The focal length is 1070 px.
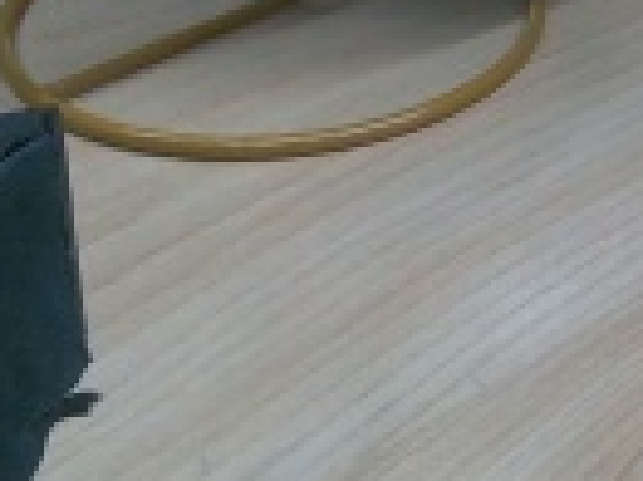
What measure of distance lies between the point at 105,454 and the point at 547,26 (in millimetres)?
177

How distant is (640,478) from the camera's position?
18.1cm

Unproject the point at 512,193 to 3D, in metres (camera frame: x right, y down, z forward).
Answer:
(0.044, -0.011, 0.243)

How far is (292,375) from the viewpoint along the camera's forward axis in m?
0.206

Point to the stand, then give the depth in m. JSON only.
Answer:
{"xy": [267, 26], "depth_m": 0.313}

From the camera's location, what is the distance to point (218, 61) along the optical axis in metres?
0.299

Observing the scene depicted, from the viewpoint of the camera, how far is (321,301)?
22.1 centimetres

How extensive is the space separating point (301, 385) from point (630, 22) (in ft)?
0.538

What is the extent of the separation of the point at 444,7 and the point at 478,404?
6.19 inches

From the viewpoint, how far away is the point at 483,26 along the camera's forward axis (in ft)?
0.997

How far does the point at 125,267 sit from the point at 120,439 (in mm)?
47

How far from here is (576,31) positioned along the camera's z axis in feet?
0.983

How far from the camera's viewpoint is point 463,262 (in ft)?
0.744

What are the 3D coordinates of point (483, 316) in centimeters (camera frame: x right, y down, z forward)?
(3.3, 1.5, 21.3)

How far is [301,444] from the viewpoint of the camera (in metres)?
0.194
